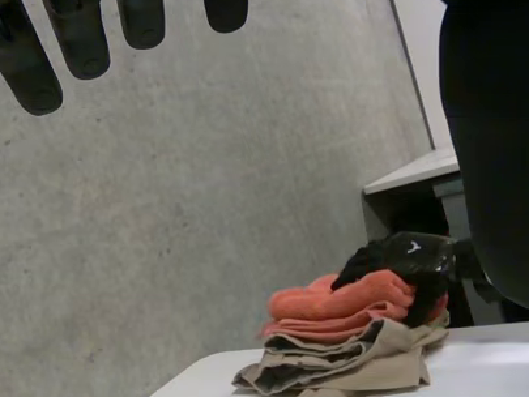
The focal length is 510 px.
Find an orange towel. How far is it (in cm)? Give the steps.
Position in the image: (314, 302)
Endpoints: (270, 305), (411, 286)
Apparent span = √((411 - 270)² + (305 - 286)²) = 142 px
Physical span ≈ 19.3 cm
Distance = focal length · physical span / apparent span = 510 · 19.3 / 142 = 69.3 cm
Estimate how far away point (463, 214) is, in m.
1.615
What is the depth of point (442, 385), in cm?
56.2
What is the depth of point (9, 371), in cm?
66.6
